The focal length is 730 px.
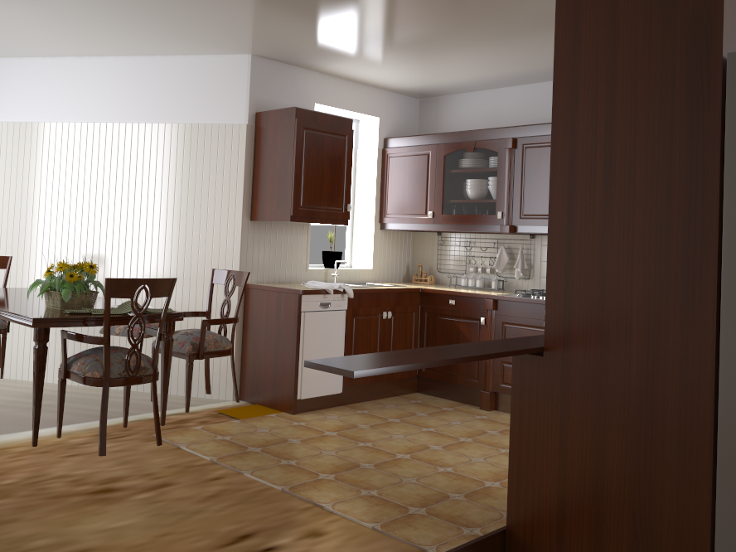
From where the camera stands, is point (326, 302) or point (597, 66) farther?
point (326, 302)

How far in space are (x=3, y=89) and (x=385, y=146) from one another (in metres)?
3.05

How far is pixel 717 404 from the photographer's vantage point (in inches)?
88.6

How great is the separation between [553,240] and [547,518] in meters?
0.95

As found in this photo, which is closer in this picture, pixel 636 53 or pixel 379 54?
pixel 636 53

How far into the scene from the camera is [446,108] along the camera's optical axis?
6.25 meters

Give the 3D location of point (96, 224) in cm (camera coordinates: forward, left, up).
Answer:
(536, 201, 38)

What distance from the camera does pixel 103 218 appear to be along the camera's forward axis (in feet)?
17.5

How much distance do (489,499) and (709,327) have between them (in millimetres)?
1546

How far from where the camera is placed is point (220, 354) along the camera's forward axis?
4074 millimetres

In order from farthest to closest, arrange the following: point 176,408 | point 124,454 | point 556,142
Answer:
point 176,408 → point 124,454 → point 556,142

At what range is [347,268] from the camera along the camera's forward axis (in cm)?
596

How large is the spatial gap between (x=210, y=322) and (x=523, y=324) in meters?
2.22

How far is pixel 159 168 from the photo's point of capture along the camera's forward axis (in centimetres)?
525

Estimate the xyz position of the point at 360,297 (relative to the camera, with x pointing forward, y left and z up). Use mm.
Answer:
(5225, 51, -147)

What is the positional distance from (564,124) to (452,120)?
3751mm

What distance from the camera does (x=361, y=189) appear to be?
622cm

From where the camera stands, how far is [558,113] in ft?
8.40

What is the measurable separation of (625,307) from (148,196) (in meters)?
3.81

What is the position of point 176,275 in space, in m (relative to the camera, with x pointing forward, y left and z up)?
(5.24, 1.38, 0.00)

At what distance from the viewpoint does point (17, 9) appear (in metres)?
4.24

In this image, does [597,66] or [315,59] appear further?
[315,59]

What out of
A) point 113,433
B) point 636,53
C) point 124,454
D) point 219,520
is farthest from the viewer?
point 113,433
